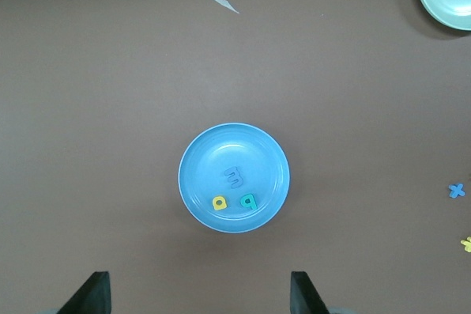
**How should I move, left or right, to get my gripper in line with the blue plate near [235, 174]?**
right

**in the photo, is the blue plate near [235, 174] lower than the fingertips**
no

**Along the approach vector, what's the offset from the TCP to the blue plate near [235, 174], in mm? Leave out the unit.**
399

